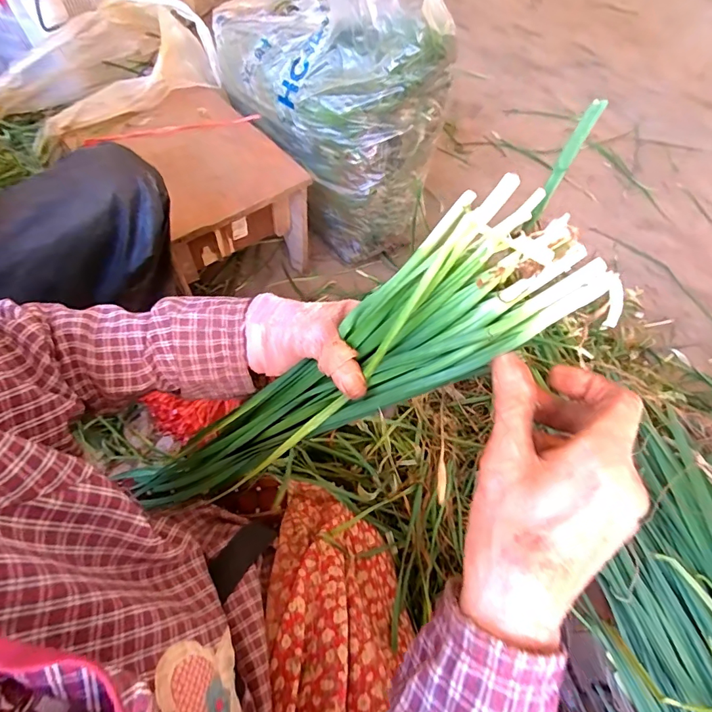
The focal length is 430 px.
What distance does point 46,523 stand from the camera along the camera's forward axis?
0.739 ft

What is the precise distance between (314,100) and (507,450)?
2.571 ft

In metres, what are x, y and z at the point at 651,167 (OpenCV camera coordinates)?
(0.962, -0.616, 1.395)

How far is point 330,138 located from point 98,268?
1.620ft

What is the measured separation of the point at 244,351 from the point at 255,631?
226mm

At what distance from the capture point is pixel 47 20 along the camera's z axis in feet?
3.339

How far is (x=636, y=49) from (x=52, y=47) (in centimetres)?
221.3

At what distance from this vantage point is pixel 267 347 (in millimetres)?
335

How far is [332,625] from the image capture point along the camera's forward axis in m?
0.376

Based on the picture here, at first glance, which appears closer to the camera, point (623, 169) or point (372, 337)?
point (372, 337)

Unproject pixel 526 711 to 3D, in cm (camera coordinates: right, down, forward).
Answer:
(7.0, 14.5, 17.5)

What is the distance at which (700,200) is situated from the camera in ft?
4.424

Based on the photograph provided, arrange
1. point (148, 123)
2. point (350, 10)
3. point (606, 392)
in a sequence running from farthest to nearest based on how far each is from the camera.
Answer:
point (148, 123) > point (350, 10) > point (606, 392)

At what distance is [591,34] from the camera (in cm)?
187.4

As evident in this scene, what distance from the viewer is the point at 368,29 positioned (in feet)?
2.330

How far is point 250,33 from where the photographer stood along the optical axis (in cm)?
88.8

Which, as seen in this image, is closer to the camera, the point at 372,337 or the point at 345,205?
the point at 372,337

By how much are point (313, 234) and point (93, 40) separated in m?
0.694

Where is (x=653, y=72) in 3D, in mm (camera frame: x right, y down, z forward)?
(1242, -1182, 1785)

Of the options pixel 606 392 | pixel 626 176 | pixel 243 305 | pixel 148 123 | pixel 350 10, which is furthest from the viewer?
pixel 626 176

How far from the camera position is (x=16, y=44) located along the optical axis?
110.5 centimetres

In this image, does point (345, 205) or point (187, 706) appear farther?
point (345, 205)

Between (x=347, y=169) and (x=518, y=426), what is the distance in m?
0.767
